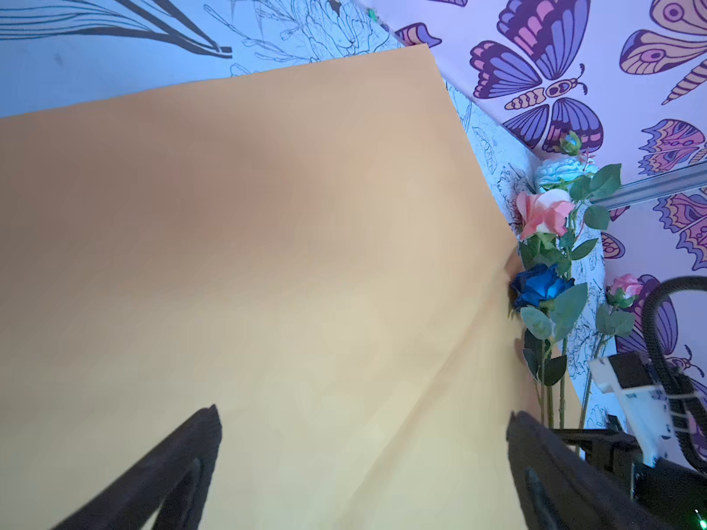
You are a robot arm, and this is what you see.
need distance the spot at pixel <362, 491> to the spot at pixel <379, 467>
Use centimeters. About 2.1cm, straight-line.
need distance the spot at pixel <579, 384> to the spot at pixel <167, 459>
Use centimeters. About 57.8cm, straight-line.
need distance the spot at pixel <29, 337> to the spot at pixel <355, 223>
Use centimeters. About 20.2cm, straight-line.
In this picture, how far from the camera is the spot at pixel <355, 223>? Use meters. I'd say 0.260m.
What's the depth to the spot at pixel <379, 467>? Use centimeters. The camera is 23.7cm from the spot at pixel <379, 467>.
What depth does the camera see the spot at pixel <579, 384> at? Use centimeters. Estimated at 46.6cm.
